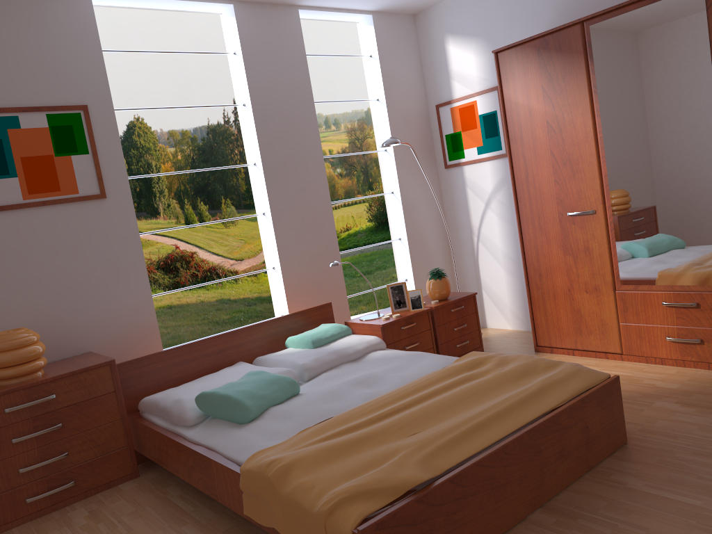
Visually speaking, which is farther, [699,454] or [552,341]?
[552,341]

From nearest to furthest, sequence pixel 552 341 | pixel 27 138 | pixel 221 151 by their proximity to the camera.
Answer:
pixel 27 138, pixel 552 341, pixel 221 151

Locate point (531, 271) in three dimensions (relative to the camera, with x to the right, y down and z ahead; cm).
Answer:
(115, 3, 404)

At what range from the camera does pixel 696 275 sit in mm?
3242

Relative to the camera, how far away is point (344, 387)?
297 centimetres

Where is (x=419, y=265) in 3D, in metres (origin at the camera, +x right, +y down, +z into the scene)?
(0.51, -0.01, 4.97)

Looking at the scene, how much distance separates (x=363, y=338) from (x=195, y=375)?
3.24ft

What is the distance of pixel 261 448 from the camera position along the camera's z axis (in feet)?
7.81

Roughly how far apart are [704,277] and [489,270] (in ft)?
6.09

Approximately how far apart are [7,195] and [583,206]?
10.4ft

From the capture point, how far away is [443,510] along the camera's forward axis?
192cm

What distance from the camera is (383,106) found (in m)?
4.80

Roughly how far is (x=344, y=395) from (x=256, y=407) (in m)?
0.41

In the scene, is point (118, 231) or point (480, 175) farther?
point (480, 175)

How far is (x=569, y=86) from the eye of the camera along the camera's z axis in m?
3.59

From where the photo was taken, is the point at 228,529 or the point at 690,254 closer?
the point at 228,529

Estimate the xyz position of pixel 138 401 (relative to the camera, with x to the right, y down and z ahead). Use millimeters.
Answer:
(-1164, 719, 3293)

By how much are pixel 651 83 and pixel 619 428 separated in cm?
181

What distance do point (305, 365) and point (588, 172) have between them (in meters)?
1.97

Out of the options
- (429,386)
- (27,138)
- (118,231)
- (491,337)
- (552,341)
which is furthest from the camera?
(491,337)

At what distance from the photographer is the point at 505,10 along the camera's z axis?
434 centimetres

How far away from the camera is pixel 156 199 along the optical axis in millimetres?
5760

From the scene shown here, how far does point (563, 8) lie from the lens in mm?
4005
